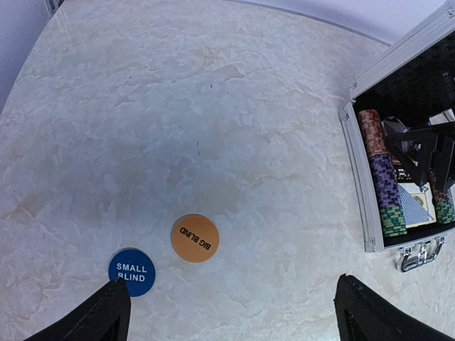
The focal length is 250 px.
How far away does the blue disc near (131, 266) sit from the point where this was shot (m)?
Around 0.226 m.
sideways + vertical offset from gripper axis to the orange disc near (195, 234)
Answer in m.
0.034 m left; 0.080 m down.
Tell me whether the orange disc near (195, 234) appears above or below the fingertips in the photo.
Above.
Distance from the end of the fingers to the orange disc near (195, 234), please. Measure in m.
Around 0.160 m.
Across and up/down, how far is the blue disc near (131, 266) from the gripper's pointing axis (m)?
0.097 m left; 0.097 m down.
